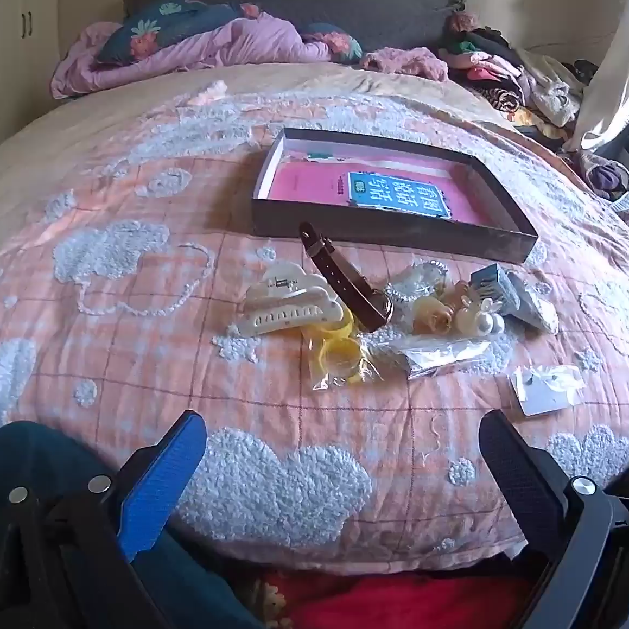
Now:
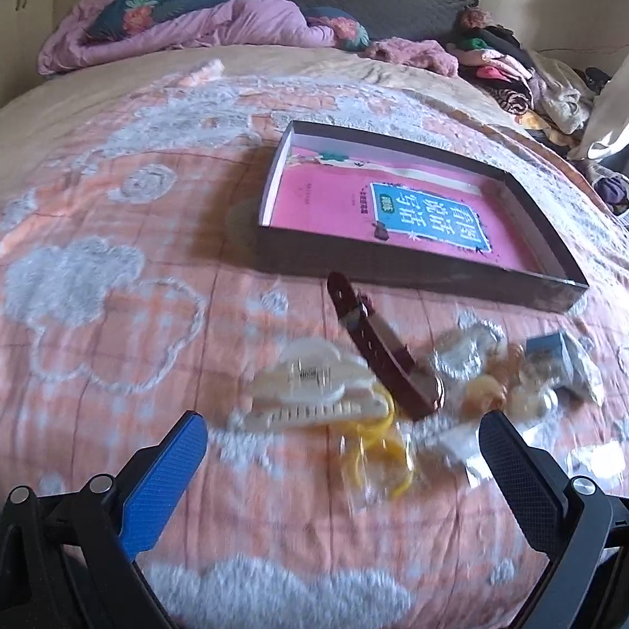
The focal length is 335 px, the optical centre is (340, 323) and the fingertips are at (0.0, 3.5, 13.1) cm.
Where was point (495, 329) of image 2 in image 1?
[442, 265]
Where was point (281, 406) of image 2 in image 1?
[265, 310]
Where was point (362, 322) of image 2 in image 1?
[321, 251]
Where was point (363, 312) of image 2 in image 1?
[323, 245]
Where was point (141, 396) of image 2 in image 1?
[165, 317]
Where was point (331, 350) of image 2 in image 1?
[300, 271]
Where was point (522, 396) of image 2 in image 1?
[466, 315]
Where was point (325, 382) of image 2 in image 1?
[292, 286]
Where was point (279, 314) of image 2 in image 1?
[269, 261]
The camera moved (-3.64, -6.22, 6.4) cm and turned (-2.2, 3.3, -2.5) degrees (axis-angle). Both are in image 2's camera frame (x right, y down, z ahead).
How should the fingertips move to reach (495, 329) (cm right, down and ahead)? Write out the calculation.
Same point in image 1: (442, 265)
Lens distortion: too large to triangulate
Depth ≈ 22.7 cm
Right of the camera ≈ 11.4 cm
Down from the camera ≈ 0.4 cm
Offset = (right, down, depth) - fingertips = (11.4, 0.4, 22.7) - (0.0, 3.5, 13.1) = (11.4, -3.1, 9.6) cm
Between the fingers? no
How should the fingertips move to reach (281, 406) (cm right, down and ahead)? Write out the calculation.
Same point in image 1: (265, 310)
Lens distortion: small
With the camera's turn undone = (265, 310) rotated by (2.2, -3.3, 2.5) degrees = (245, 293)
Parallax in y = 293 - 406 = -113 px
Pixels from centre = 293 - 323 = -30 px
Depth = (focal length × move down - pixels from centre × move ahead) / parallax = (335 × (-6.22) - (-30) × 6.4) / (-113) = (-2083.7 - (-192)) / (-113) = -1891.7 / (-113) = 16.7 cm
Right of the camera ≈ -3.1 cm
Down from the camera ≈ 4.2 cm
Offset = (right, down, depth) - fingertips = (-3.1, 4.2, 16.7) - (0.0, 3.5, 13.1) = (-3.1, 0.7, 3.6) cm
Between the fingers? no
